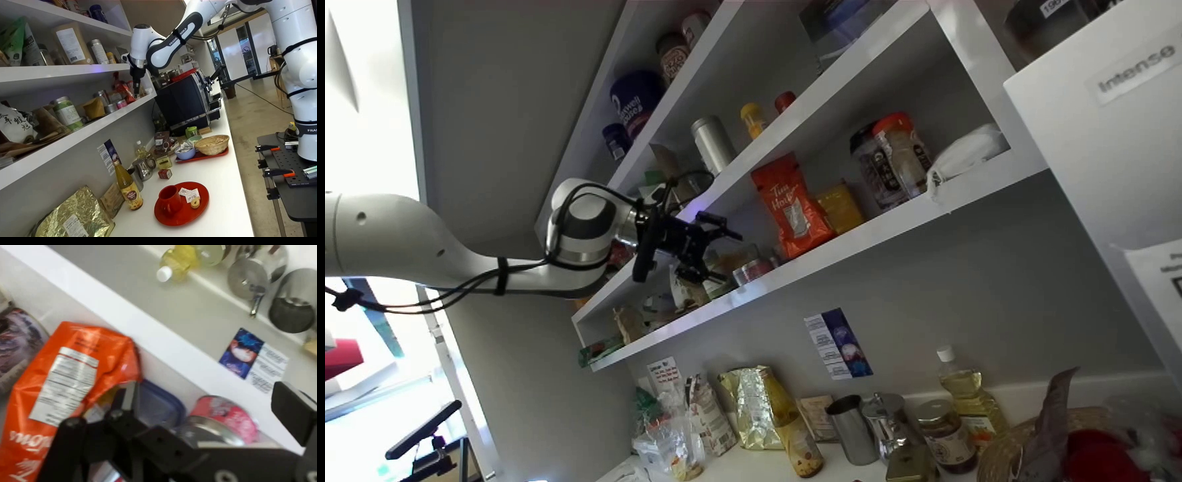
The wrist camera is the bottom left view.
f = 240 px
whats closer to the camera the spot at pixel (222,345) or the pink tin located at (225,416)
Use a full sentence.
Between the spot at pixel (222,345) and the pink tin located at (225,416), the one closer to the camera is the pink tin located at (225,416).

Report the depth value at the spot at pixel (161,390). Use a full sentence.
Measured from the camera, the spot at pixel (161,390) is 27.9 cm away.

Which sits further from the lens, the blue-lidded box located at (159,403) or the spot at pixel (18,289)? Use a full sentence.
Between the spot at pixel (18,289) and the blue-lidded box located at (159,403), the greater distance from the camera belongs to the spot at pixel (18,289).

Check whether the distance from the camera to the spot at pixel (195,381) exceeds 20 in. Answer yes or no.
No

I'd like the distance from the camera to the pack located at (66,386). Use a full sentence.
The depth of the pack located at (66,386) is 24.0 cm.

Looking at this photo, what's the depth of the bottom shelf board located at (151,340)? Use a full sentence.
Relative to the camera, the bottom shelf board located at (151,340) sits at a depth of 25.4 cm.

